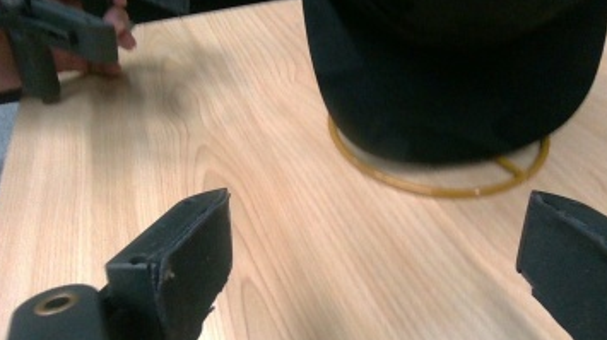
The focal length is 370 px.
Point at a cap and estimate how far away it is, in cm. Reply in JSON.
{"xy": [455, 74], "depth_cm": 20.9}
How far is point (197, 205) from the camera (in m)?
0.09
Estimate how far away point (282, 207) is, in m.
0.22
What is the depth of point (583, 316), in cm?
7.5
